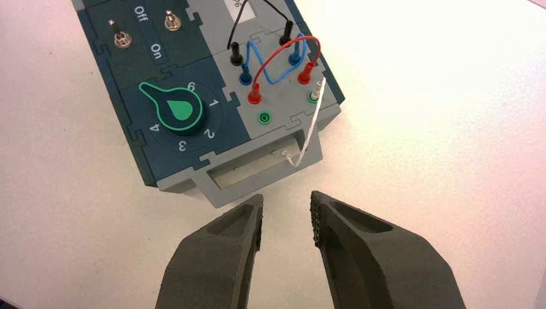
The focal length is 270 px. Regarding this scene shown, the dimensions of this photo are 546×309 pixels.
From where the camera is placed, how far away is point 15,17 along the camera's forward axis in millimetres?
369

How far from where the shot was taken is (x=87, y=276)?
322 mm

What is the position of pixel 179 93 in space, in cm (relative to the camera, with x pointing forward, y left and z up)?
(25.6, 8.7, 5.6)

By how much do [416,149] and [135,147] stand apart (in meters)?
0.35

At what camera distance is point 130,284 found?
324 millimetres

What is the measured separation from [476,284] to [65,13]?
66.5cm

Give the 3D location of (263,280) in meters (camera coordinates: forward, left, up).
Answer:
(0.337, 0.010, -0.158)

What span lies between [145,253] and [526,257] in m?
0.50

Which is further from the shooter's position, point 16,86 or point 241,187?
point 16,86

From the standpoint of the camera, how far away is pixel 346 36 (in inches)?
15.94

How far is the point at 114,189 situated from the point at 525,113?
0.59 m

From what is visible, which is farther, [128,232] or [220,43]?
[128,232]

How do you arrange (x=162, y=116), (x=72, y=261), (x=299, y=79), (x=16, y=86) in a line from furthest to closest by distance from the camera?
(x=16, y=86) → (x=72, y=261) → (x=299, y=79) → (x=162, y=116)

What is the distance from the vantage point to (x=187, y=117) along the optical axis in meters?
0.25

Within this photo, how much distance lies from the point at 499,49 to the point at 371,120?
0.25m

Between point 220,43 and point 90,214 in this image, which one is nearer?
point 220,43

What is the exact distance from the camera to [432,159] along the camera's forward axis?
1.251ft

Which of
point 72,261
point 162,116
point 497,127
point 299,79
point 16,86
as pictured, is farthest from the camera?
point 497,127

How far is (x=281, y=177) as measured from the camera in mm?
273

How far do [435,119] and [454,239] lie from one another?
0.17 meters

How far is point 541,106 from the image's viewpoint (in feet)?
1.34

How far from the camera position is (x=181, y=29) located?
290 millimetres

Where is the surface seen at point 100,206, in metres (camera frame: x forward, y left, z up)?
(0.337, 0.212, -0.066)
